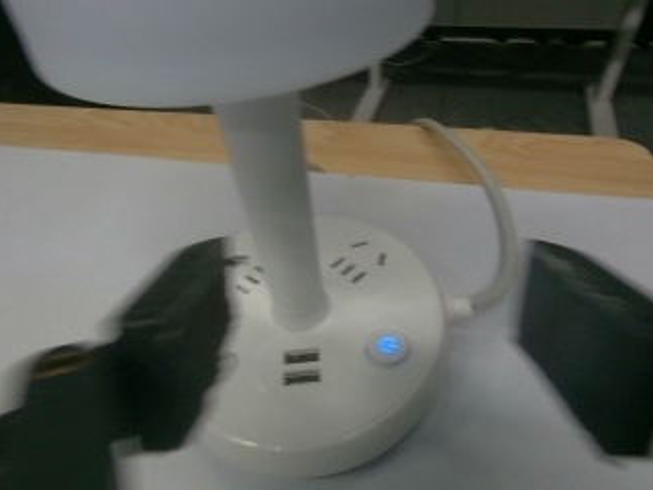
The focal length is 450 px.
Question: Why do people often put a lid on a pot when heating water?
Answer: A lid traps heat and steam, so the water boils faster.

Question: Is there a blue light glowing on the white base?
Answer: Yes, there is.

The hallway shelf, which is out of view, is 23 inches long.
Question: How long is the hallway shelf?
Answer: 23 inches

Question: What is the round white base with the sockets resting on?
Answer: A white tabletop

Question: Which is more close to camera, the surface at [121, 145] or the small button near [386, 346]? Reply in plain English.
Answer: The small button near [386, 346] is nearer.

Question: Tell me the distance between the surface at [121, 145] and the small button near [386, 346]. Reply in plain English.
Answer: Best guess: 0.322 meters.

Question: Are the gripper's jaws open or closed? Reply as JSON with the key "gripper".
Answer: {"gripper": "open"}

